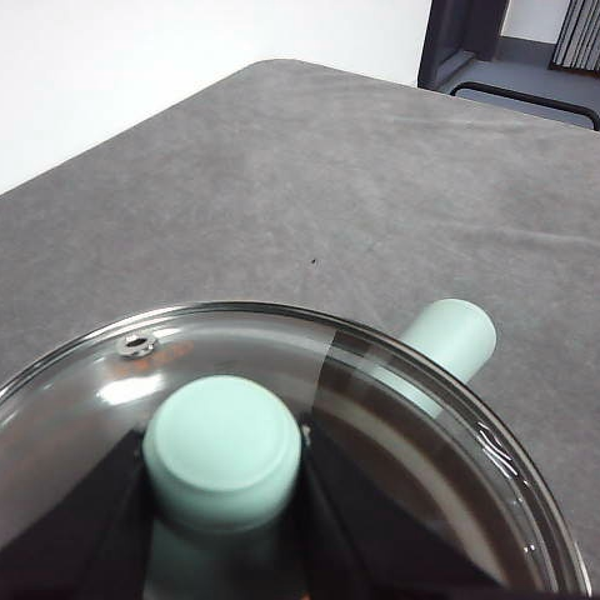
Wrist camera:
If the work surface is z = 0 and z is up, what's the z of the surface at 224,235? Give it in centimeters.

Around 0.0 cm

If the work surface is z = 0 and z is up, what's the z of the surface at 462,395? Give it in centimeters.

Around 14.9 cm

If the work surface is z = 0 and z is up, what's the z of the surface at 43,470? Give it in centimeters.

Around 13.3 cm

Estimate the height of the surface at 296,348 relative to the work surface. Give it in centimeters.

Around 14.7 cm

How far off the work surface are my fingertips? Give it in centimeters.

Around 17.7 cm

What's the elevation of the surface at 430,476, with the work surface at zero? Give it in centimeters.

Around 13.9 cm

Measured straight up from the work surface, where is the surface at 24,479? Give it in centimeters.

Around 13.4 cm

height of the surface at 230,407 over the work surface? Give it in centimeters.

Around 19.0 cm

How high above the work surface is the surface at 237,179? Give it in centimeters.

Around 0.0 cm

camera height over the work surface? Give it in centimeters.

Around 28.2 cm

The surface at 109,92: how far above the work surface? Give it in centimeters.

Around 4.6 cm

